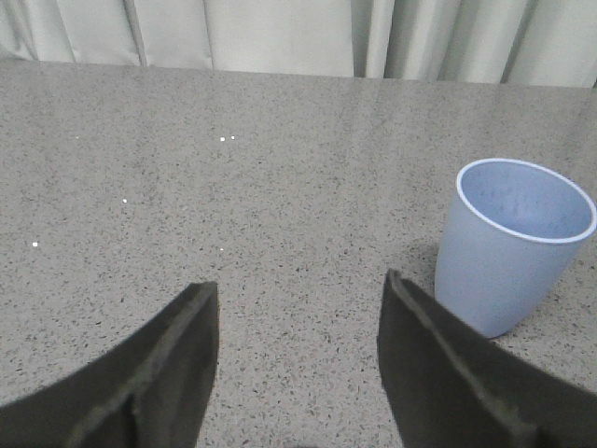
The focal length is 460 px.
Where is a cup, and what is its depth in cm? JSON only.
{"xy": [520, 219], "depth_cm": 30.8}
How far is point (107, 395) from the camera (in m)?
0.07
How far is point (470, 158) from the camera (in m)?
0.49
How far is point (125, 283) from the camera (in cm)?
33.2
